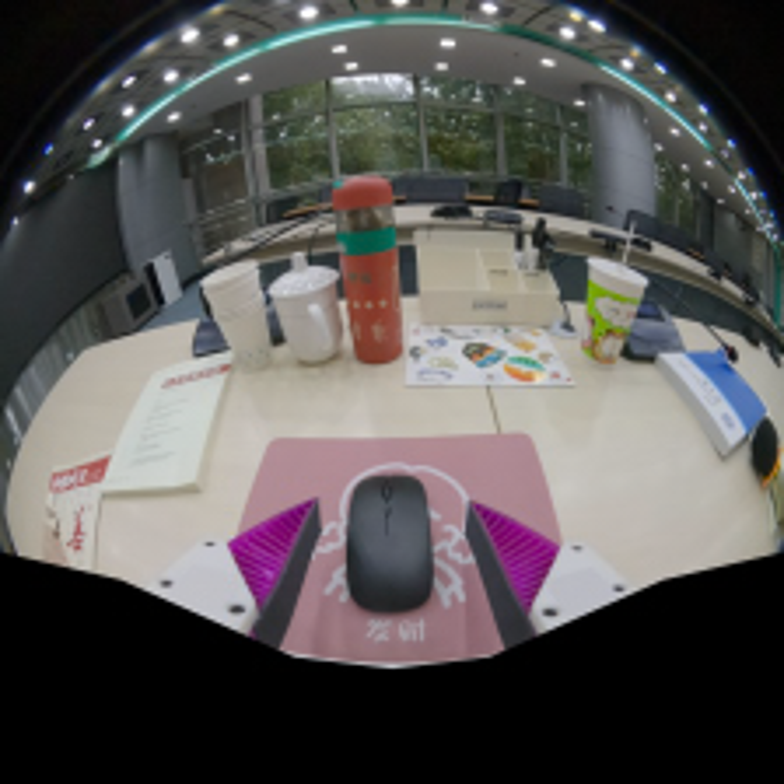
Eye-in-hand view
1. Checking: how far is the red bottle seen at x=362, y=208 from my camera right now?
271 mm.
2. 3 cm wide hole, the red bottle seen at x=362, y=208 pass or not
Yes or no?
No.
